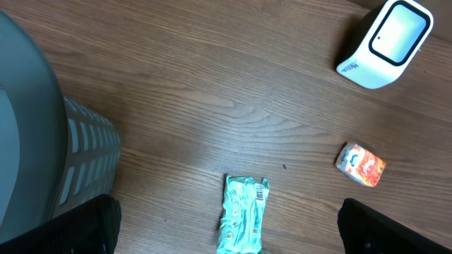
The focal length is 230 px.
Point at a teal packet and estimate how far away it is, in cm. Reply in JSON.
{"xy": [245, 192], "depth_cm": 37.1}
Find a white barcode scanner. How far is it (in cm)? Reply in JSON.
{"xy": [394, 27], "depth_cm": 35.6}
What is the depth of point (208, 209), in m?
0.39
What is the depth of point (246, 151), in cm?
39.8
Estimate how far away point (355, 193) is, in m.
0.43
